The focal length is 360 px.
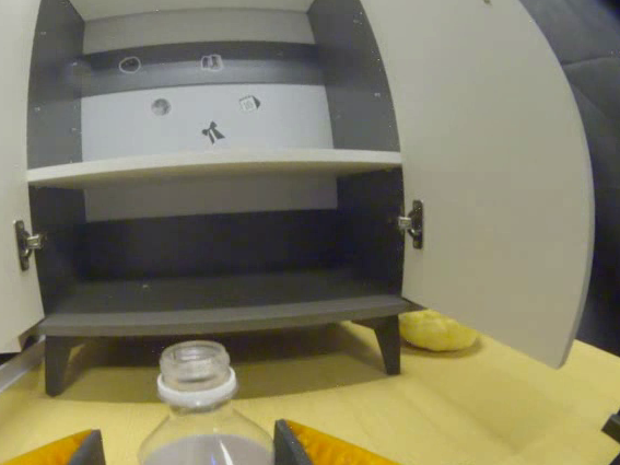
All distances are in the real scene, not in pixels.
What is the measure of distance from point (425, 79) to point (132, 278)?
59.9 cm

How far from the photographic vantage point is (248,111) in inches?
26.34

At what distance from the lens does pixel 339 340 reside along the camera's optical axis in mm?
629

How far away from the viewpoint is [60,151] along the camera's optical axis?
44.8 centimetres

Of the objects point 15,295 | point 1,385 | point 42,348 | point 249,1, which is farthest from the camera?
point 249,1

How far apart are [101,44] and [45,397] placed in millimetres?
776

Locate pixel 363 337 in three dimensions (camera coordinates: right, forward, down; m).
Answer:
(0.114, 0.646, 0.220)

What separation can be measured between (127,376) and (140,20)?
0.808 meters

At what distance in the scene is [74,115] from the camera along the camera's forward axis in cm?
51.2

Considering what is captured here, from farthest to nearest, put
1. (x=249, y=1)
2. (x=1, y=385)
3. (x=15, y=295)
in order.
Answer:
(x=249, y=1) > (x=1, y=385) > (x=15, y=295)

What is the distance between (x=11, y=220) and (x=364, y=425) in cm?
50.6

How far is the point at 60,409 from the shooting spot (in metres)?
0.312

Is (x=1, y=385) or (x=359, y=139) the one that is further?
(x=359, y=139)

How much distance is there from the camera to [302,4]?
66.3 cm

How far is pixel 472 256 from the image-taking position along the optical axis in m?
0.352

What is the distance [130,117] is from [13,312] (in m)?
0.489

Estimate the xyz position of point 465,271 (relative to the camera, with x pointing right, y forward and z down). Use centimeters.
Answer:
(17.9, 36.4, 4.3)

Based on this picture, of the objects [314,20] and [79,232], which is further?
[314,20]

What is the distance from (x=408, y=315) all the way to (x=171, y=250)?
45.6 cm

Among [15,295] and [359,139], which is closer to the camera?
[15,295]

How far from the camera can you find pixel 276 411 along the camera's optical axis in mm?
396

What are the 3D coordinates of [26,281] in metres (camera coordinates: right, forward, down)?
(-0.323, 0.303, 0.063)

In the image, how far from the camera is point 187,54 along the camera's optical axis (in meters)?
0.612
